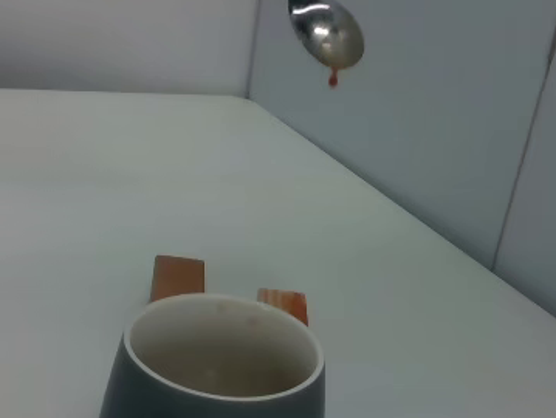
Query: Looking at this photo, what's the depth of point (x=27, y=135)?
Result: ~79.9cm
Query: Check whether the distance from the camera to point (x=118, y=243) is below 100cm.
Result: yes
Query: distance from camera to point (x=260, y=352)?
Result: ~39.8cm
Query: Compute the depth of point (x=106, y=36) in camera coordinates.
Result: ~96.0cm
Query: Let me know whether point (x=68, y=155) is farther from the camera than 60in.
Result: no
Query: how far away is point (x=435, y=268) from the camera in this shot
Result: ~68.8cm
